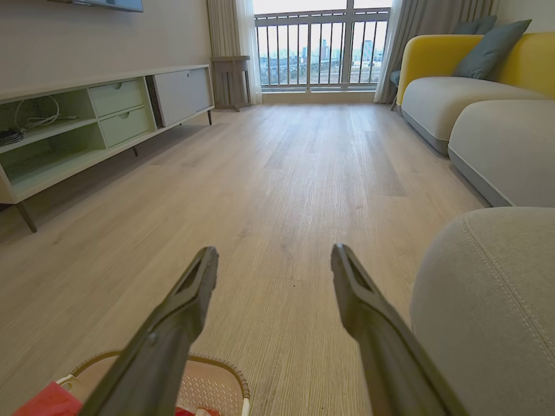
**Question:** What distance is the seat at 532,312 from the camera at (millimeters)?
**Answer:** 291 mm.

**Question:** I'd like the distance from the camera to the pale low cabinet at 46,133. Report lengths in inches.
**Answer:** 45.0 in.

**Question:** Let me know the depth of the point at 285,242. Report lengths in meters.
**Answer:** 1.022 m.

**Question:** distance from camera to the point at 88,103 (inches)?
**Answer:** 53.1 in.

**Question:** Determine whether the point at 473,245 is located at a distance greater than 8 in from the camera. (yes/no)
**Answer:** Yes.

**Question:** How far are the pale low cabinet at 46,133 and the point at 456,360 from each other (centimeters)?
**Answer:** 150.2 cm.

